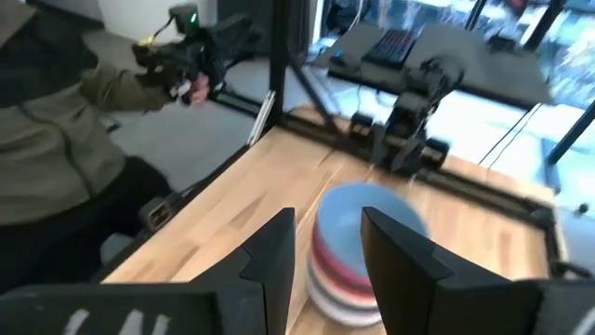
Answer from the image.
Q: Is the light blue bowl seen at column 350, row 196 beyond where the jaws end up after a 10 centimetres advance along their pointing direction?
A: Yes
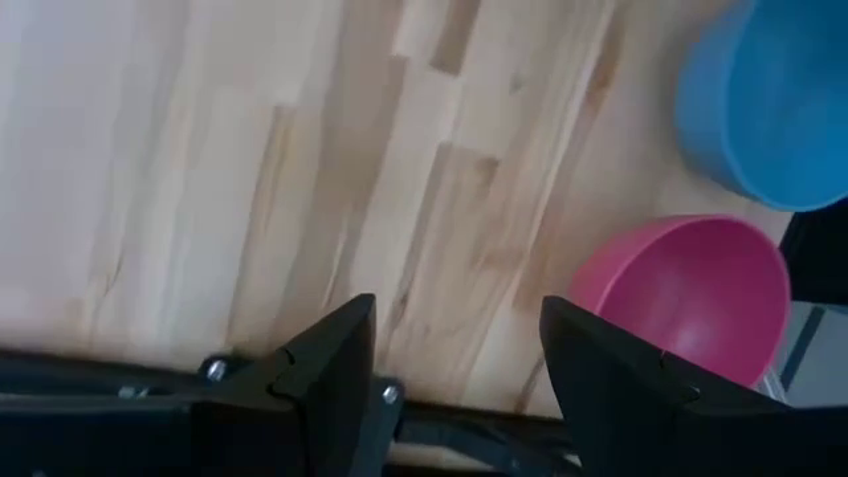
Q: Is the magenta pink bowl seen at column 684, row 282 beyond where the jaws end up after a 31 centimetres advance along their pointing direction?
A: No
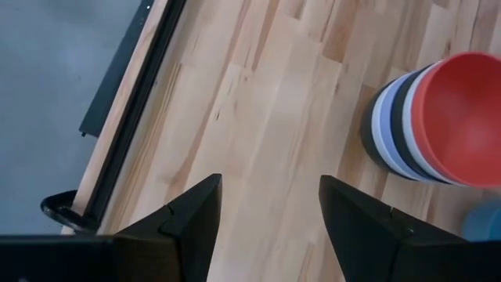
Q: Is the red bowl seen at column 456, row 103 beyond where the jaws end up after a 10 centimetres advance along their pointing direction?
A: Yes
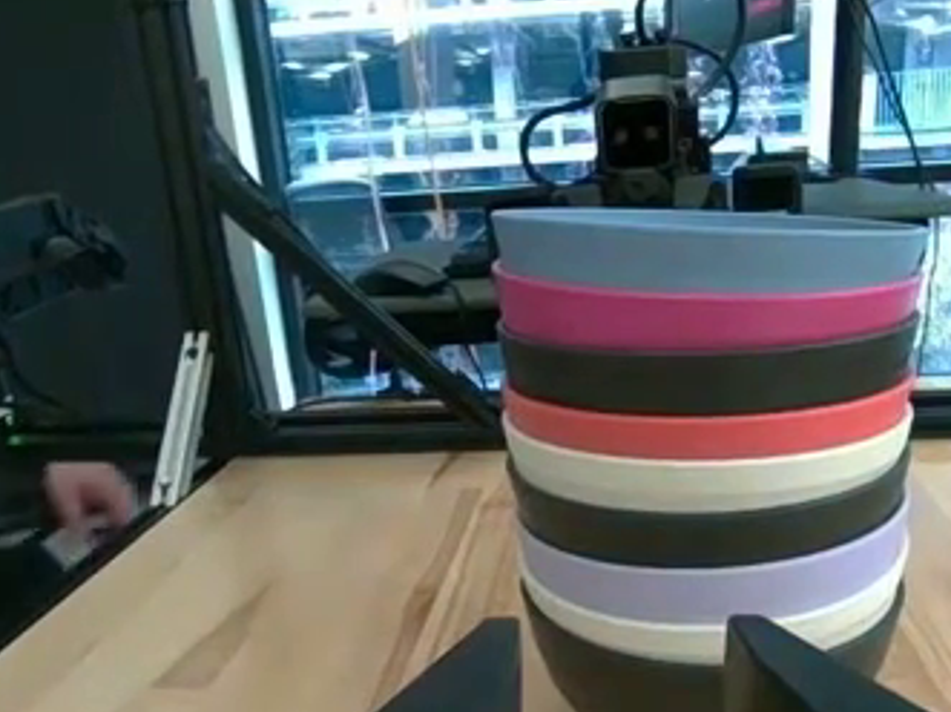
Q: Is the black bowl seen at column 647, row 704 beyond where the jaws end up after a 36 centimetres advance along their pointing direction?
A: No
